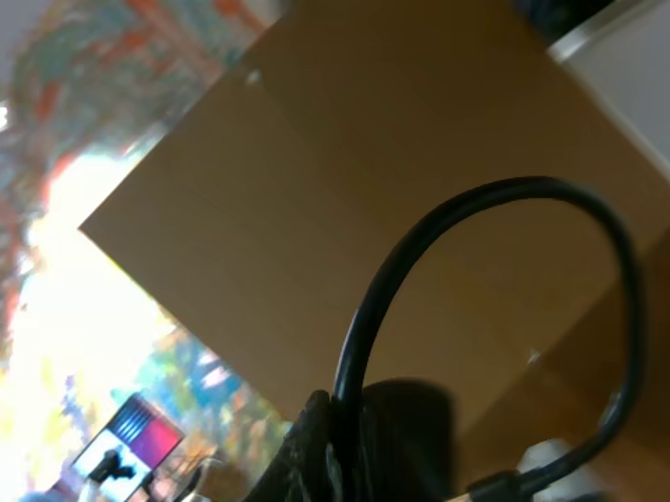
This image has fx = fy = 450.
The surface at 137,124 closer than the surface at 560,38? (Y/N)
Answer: N.
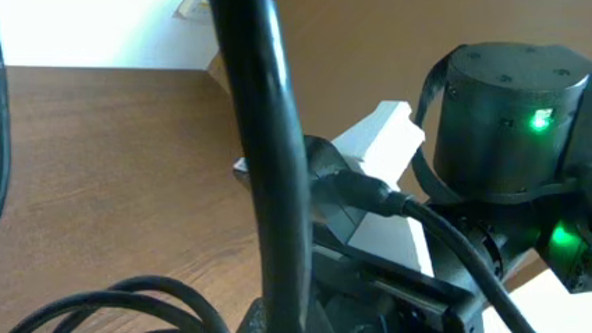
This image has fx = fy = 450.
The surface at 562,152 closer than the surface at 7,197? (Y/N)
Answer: Y.
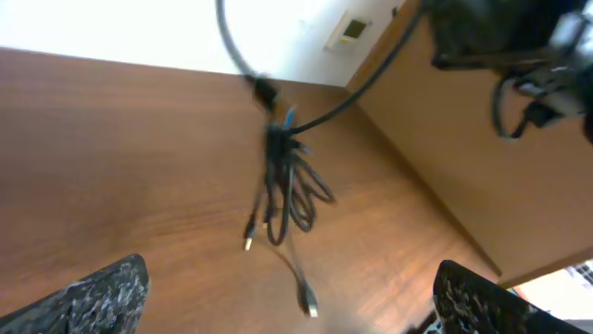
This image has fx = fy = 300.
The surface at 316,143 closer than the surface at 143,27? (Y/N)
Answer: N.
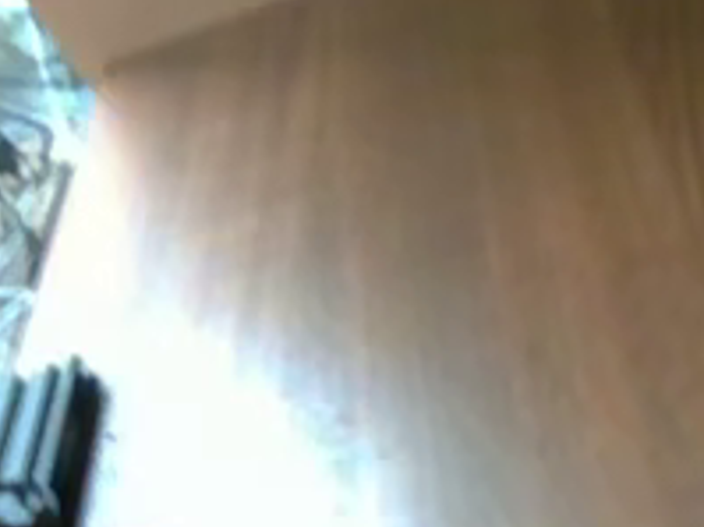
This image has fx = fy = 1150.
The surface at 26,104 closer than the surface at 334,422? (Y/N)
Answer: N.
